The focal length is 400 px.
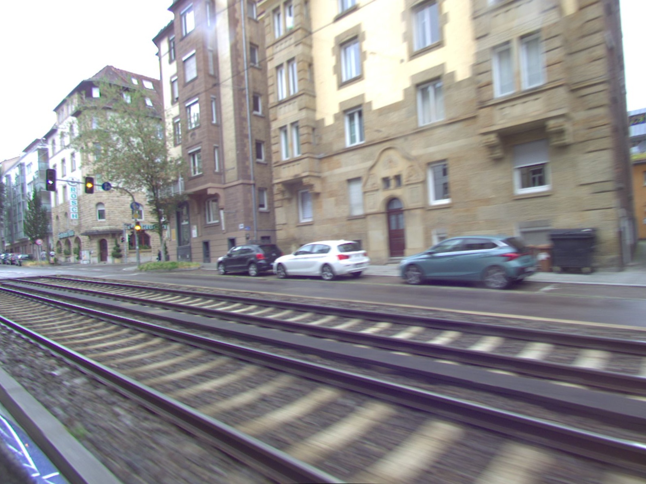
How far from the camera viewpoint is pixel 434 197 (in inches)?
680

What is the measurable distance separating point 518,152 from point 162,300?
13.6 metres

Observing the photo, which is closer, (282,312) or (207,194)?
(282,312)

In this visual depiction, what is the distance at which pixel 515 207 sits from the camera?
14.6 metres

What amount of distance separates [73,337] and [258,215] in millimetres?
18447

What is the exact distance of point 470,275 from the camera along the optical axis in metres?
11.1

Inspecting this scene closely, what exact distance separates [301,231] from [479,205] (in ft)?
33.1

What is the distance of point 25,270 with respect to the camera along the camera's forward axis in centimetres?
4969

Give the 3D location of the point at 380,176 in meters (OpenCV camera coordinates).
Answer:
(2.67, -2.98, 18.56)

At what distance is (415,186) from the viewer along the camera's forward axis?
1718 centimetres

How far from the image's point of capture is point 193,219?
30509mm

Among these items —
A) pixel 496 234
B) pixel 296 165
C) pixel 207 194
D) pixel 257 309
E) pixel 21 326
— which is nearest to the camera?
pixel 257 309

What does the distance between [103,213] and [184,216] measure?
1852 centimetres

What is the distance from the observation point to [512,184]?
573 inches

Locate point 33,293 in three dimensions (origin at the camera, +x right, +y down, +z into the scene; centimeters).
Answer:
(-1354, 236, 1939)

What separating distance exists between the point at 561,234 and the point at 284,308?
9.68m

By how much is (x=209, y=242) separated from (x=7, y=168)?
75.4 metres

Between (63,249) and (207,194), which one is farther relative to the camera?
(63,249)

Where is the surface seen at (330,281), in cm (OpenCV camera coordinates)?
(28, 139, 1462)

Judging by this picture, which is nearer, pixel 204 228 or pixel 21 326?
pixel 21 326

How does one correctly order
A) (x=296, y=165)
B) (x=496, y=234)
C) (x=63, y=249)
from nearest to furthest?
(x=496, y=234), (x=296, y=165), (x=63, y=249)

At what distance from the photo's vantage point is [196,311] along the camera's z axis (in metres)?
11.6

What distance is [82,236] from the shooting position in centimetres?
4786
